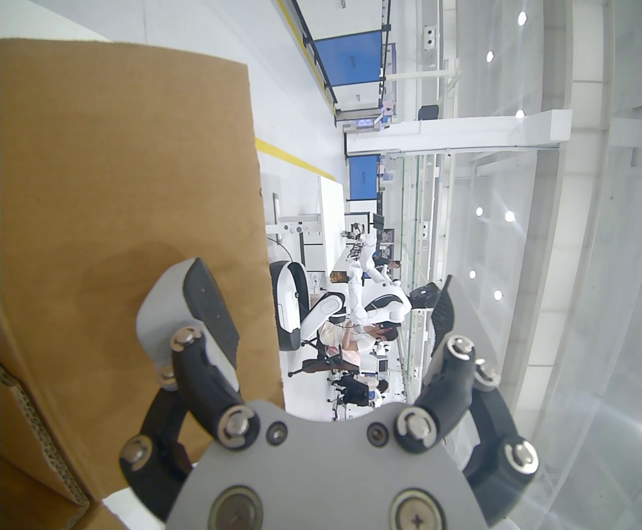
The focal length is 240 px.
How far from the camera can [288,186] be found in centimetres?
278.8

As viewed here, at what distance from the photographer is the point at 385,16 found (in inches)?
101.84

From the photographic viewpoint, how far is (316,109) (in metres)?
3.879

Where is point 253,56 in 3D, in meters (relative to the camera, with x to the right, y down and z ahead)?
(-0.636, -1.767, 1.952)

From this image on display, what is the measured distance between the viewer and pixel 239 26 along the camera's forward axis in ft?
5.647

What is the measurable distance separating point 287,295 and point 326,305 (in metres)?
0.318

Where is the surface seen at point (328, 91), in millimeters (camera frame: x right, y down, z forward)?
(11, -3415, 4614)

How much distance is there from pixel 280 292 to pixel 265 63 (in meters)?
2.140

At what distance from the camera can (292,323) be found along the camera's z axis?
1.909m

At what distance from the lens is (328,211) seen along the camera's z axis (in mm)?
1558

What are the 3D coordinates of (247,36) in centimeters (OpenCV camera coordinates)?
(-65.3, -185.3, 183.7)

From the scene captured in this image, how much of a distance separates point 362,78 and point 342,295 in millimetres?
4218

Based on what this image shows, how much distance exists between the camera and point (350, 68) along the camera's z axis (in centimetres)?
379.0

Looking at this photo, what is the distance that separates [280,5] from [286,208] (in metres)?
2.098

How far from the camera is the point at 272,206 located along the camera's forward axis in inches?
93.60

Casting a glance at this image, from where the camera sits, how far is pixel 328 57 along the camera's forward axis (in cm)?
347.6
